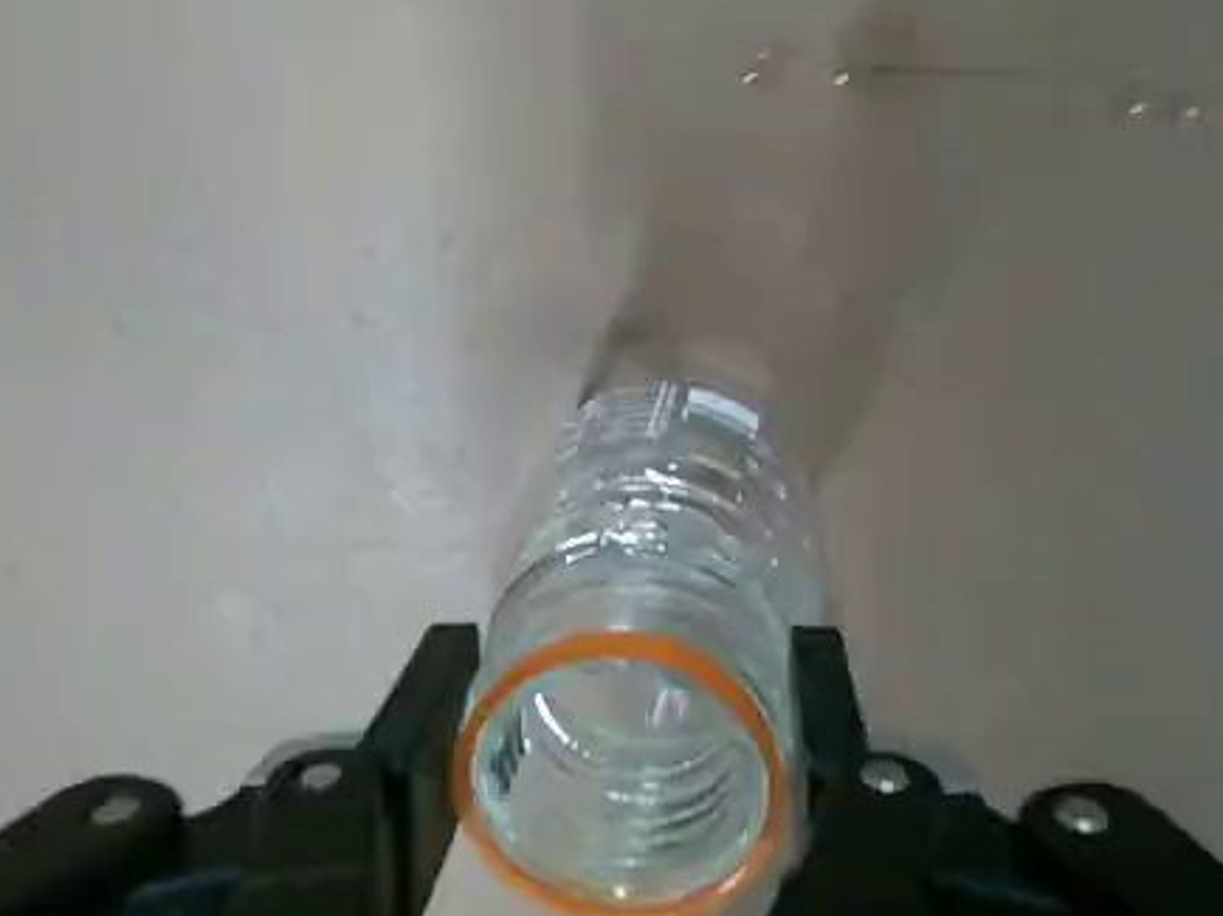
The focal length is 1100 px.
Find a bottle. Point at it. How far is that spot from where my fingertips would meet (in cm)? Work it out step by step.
Where the fingertips would meet: at (637, 680), depth: about 15.6 cm
Bottle: at (624, 762), depth: about 14.3 cm
Forward = object depth - fingertip depth = 14.3 - 15.6 = -1.3 cm
Right of the fingertips: about -0.1 cm
Down from the fingertips: about 0.7 cm
Total distance = sqrt(forward^2 + right^2 + down^2) = sqrt((-1.3)^2 + (-0.1)^2 + 0.7^2) = 1.5 cm
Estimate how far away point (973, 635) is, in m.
0.239
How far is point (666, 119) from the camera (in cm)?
21.8
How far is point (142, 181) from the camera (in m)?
0.224
